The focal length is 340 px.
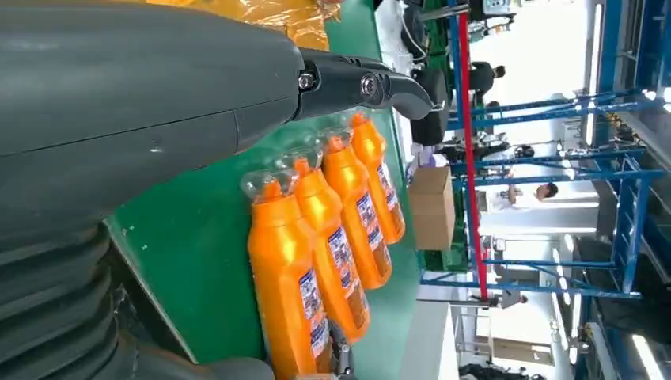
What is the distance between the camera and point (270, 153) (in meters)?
0.444

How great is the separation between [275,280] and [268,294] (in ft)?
0.070

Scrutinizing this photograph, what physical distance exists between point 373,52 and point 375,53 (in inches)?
0.65

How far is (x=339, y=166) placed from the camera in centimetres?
53.0

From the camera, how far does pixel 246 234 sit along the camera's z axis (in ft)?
1.289

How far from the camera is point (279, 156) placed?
463 mm

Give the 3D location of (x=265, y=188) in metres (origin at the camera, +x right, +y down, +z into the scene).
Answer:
(-0.078, -0.004, 0.353)

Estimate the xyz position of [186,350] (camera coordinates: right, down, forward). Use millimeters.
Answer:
(-141, 144, 306)

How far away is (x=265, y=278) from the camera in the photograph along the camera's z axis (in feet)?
1.180

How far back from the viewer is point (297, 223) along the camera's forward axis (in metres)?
0.362

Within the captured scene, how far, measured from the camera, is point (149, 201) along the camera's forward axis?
11.10 inches

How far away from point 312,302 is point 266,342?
73 millimetres

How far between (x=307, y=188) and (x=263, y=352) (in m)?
0.207

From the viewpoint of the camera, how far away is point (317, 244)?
44.0 cm

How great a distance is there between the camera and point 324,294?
45.9 centimetres

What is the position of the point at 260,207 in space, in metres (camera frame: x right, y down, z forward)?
(-0.082, 0.017, 0.350)
